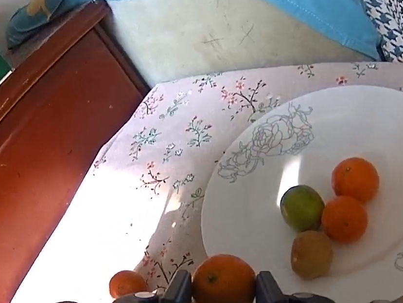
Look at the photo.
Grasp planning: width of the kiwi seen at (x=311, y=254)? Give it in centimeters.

2.6 centimeters

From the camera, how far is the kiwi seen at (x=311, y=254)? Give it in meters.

0.211 meters

